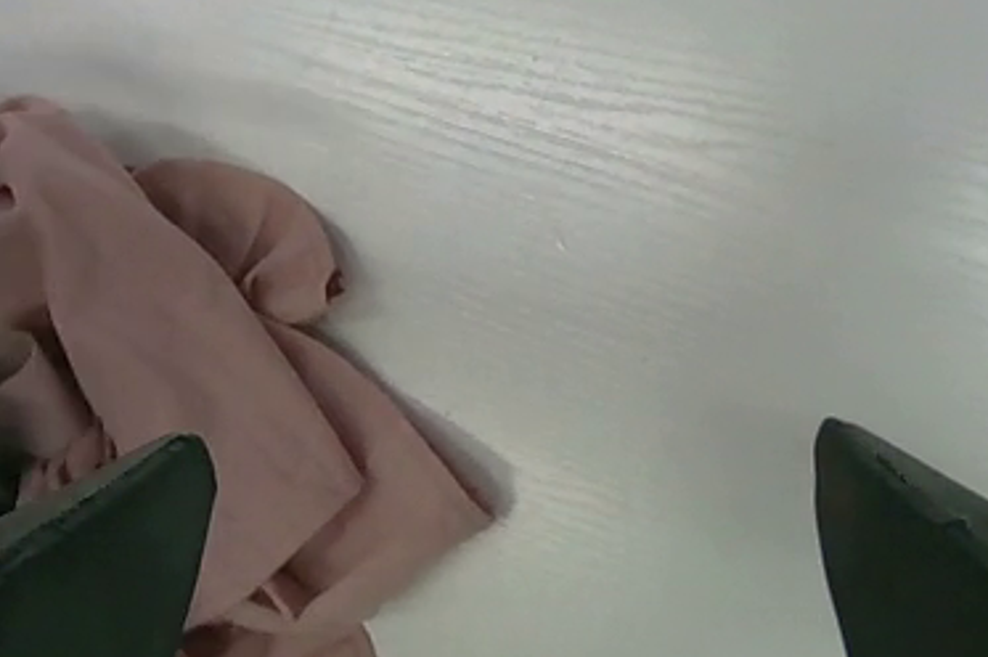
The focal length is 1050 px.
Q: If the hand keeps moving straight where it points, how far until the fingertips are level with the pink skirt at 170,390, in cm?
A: 10.7 centimeters forward.
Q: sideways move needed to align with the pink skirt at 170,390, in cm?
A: Close to 10.8 centimeters left.
